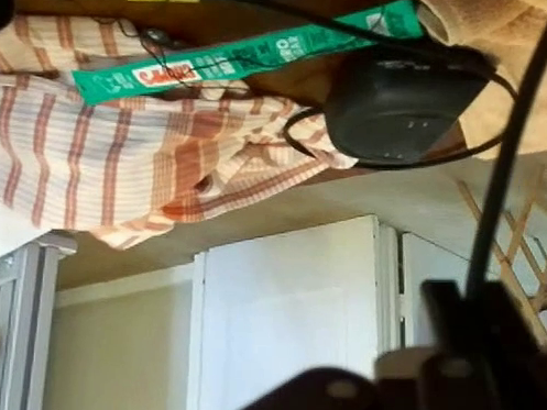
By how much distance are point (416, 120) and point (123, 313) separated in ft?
11.424

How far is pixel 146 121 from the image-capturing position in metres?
0.607

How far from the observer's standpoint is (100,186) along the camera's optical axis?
24.44 inches

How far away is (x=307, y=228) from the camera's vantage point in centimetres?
341.8

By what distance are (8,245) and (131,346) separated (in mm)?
3033

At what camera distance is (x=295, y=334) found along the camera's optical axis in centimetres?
329.3

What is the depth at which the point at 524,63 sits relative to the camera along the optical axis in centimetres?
56.0

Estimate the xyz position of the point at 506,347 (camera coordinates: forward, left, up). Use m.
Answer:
(0.136, -0.040, -0.025)

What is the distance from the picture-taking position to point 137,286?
3.905 meters

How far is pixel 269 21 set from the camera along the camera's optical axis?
1.750 ft

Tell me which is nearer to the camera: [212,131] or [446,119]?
[446,119]

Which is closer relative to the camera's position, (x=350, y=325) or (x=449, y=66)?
(x=449, y=66)

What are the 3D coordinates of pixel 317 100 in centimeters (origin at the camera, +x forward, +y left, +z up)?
(63.9, -3.5, 8.2)

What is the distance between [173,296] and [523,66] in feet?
10.830

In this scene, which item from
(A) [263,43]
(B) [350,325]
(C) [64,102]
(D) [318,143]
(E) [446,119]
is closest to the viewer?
(A) [263,43]

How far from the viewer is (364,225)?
3253mm

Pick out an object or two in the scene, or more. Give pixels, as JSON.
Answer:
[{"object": "cable", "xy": [543, 63]}]

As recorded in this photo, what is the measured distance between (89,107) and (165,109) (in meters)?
0.055
